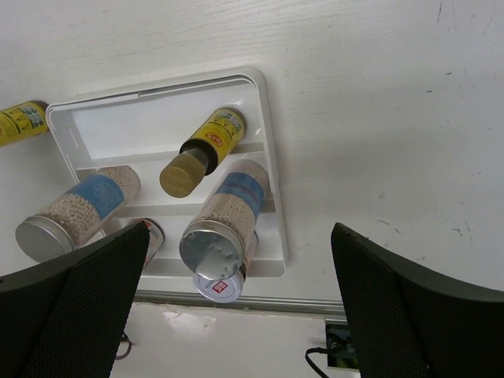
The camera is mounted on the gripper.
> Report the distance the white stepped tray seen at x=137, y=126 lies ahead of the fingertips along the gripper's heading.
Around 0.234 m to go.
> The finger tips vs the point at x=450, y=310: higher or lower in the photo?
In the photo, the finger tips appear higher than the point at x=450, y=310.
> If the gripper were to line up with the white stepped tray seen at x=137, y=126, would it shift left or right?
left
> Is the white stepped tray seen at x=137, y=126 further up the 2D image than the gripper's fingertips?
Yes.
